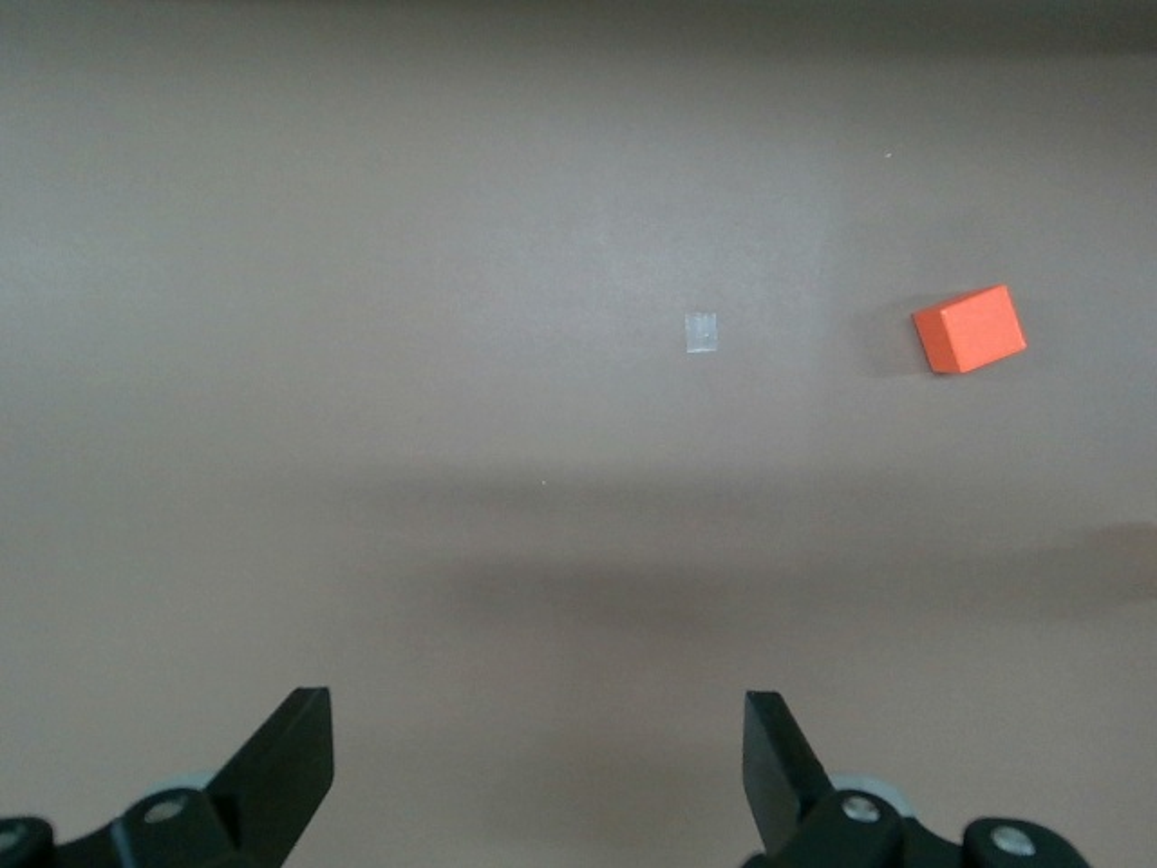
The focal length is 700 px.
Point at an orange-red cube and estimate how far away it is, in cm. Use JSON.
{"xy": [969, 330], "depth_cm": 49.7}
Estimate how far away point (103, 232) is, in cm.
55.6
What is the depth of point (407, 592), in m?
0.586
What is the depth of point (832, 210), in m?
0.531
